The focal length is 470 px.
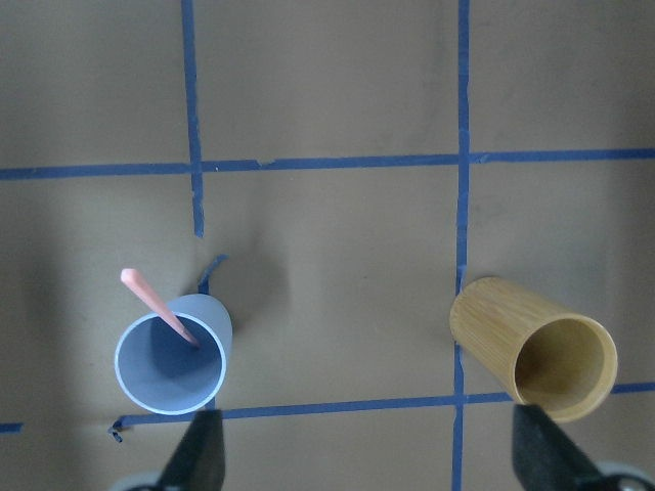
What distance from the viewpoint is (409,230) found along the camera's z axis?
44.8 centimetres

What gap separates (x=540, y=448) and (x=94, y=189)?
16.28 inches

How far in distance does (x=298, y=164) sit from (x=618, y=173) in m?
0.308

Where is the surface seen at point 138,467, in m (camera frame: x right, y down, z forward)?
(-0.191, 0.222, 0.462)

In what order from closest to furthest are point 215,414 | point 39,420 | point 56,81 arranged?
point 215,414
point 56,81
point 39,420

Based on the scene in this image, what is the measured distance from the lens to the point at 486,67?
0.432 meters

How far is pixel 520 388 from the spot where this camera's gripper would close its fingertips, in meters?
0.270

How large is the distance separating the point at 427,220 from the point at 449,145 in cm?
7.2

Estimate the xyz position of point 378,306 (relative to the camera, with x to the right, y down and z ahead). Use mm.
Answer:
(43, 62, 456)

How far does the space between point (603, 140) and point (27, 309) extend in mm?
562

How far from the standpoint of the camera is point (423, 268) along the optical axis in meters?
0.454

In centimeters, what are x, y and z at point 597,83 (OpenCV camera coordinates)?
(24.7, -14.9, 44.1)

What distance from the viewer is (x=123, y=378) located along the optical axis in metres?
0.346

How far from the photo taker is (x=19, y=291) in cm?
43.1

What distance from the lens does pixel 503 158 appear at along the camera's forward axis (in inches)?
17.50

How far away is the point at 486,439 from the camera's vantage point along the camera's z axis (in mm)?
483

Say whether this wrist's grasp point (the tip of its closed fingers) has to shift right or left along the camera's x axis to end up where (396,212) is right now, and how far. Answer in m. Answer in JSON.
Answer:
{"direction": "right", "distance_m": 0.048}

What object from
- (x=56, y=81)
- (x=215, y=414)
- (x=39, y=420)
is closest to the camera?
(x=215, y=414)

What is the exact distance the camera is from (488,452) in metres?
0.486

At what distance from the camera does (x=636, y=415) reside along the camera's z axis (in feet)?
1.618

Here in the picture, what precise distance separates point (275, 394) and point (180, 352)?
10.1 centimetres

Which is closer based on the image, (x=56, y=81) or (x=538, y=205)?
(x=56, y=81)

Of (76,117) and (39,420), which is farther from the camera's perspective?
(39,420)

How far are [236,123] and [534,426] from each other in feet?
1.186

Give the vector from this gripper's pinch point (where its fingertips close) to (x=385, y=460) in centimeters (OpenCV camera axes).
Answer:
(4.2, 16.1, 31.9)

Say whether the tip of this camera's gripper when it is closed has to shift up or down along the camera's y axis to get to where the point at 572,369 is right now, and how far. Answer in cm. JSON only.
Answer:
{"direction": "down", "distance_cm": 4.0}

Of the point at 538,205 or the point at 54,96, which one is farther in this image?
the point at 538,205
